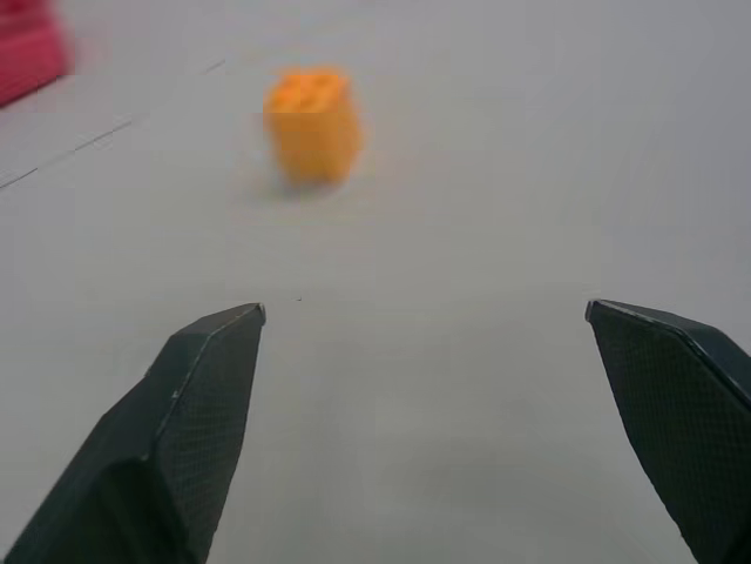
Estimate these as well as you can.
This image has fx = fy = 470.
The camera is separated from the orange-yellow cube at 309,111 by 18 centimeters.
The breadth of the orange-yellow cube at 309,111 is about 4 centimeters.
